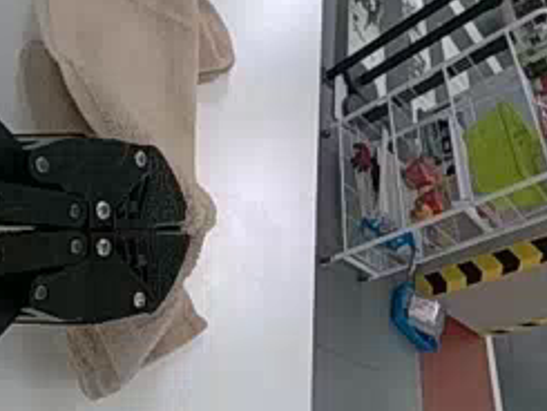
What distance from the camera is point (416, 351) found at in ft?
7.260

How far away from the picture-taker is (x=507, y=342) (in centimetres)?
316.0

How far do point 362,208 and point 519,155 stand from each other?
0.736 meters

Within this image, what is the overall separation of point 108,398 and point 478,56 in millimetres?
2041

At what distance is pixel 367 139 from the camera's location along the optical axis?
2.338 meters

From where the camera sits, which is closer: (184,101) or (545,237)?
(184,101)

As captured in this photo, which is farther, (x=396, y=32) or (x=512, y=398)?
(x=512, y=398)

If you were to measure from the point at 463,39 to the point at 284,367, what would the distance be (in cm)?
570.5

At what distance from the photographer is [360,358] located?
6.204 ft

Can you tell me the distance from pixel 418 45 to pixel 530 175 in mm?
1260

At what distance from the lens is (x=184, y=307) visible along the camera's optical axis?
1.298ft

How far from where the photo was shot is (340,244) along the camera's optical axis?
6.847ft

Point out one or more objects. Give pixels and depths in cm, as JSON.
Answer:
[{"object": "towel", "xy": [132, 50], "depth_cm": 45.6}]

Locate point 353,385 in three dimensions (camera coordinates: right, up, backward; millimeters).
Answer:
(307, -687, -1801)

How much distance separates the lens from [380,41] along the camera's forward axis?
235.9cm

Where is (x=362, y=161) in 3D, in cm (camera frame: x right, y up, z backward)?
(41.6, 20.1, -222.1)

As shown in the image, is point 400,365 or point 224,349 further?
point 400,365

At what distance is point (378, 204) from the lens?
217.6 centimetres
